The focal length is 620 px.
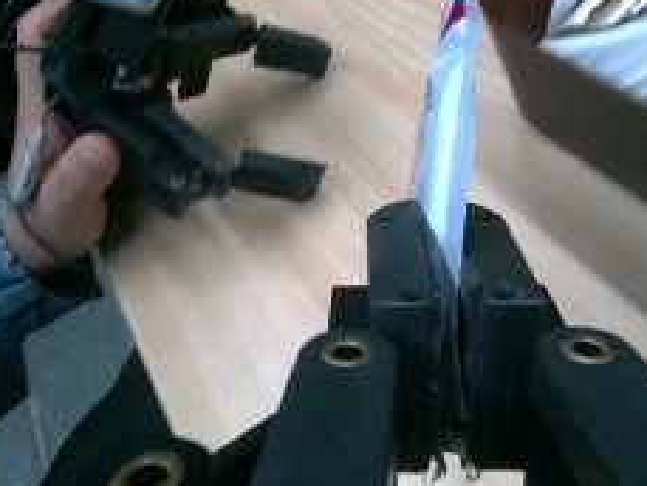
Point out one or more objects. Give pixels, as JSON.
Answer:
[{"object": "sachet", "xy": [447, 108]}]

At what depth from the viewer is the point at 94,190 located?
0.937ft

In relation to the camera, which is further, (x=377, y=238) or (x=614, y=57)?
(x=614, y=57)

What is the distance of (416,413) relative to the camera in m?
0.078

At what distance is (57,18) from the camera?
26.4 cm

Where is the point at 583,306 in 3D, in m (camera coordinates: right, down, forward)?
(0.093, 0.023, 0.212)

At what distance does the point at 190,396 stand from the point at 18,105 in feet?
0.499

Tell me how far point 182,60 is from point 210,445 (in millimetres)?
180

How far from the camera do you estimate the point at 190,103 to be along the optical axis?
397 millimetres

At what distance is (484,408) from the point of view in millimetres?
76

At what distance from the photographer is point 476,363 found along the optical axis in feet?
0.251

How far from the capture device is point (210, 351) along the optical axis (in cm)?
28.7

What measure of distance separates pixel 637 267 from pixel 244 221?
18.8cm

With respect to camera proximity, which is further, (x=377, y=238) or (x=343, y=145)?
(x=343, y=145)

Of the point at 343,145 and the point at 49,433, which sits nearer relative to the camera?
the point at 343,145

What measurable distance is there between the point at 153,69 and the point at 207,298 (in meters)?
0.110

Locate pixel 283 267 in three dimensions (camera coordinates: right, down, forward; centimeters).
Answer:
(-1.8, 1.1, 29.1)

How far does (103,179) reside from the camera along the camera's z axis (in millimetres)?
278
